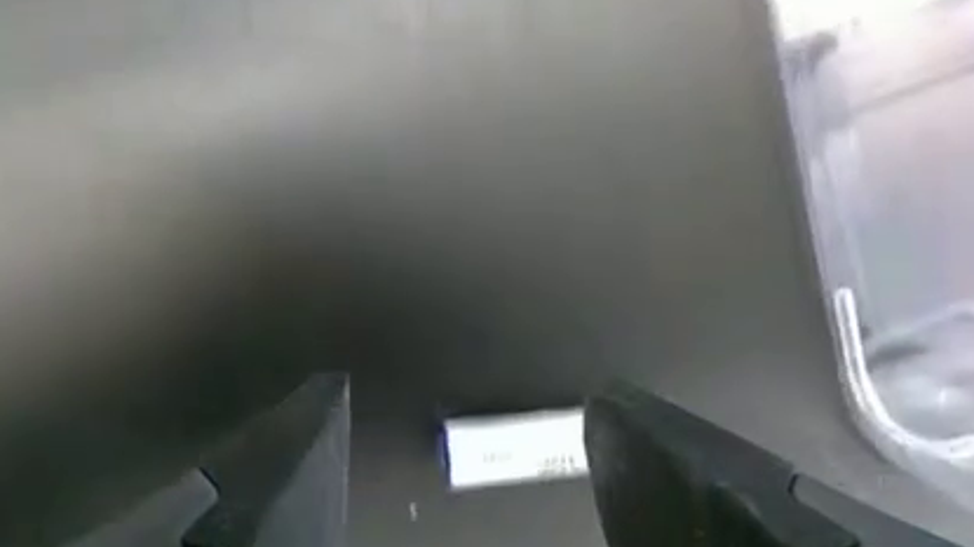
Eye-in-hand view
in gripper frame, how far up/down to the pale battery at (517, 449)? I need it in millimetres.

The gripper should go 22 millimetres down.

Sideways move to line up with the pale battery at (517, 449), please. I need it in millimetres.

13 millimetres to the right, more or less.

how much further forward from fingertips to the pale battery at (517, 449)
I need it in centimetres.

Looks like 2.5 centimetres.

